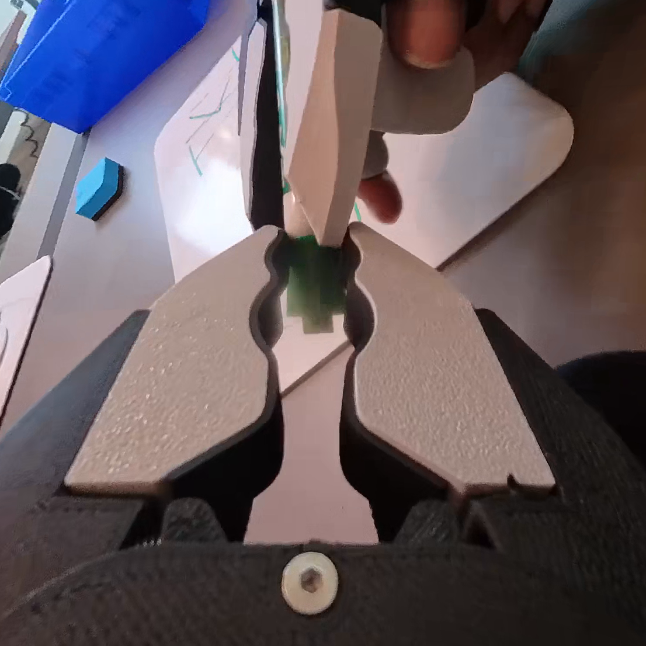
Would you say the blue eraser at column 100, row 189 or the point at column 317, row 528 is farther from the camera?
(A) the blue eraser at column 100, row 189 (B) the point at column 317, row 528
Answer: A
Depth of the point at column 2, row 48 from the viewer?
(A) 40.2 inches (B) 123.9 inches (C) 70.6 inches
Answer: C
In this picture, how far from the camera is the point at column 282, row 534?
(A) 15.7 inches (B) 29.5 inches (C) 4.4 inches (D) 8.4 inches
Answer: D
